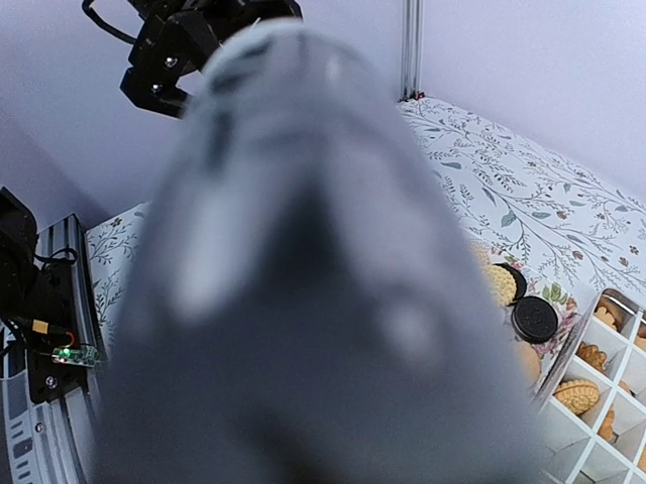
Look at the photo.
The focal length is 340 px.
Operator: Is the spot at (88, 127) or is the spot at (587, 339) the farther one from the camera?
1: the spot at (587, 339)
2: the spot at (88, 127)
Robot: 2
Operator: So how far is the spot at (536, 333) from the spot at (555, 189)?
1: 5.2 in
2: 11.0 in
Robot: 2
Operator: Which object, the spot at (498, 161) or the spot at (554, 432), has more distance to the camera?
1: the spot at (554, 432)
2: the spot at (498, 161)
Robot: 2
Operator: Which would the camera see as farther away: the spot at (536, 333) or the spot at (555, 189)?
1: the spot at (555, 189)
2: the spot at (536, 333)
Robot: 1
Operator: what is distance of the spot at (615, 347) to the camera
1: 1.9 in
2: 3.9 in
3: 7.8 in
4: 15.7 in
Robot: 3
Operator: Q: distance between the spot at (88, 127) and the spot at (554, 432)?
1: 47.0 in
2: 24.9 in
Robot: 2
